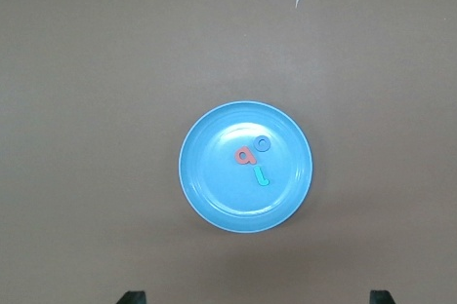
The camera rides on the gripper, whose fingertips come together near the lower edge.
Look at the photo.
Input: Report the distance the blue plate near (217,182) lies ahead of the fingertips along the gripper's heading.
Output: Approximately 41.3 cm.
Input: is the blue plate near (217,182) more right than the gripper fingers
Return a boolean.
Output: false
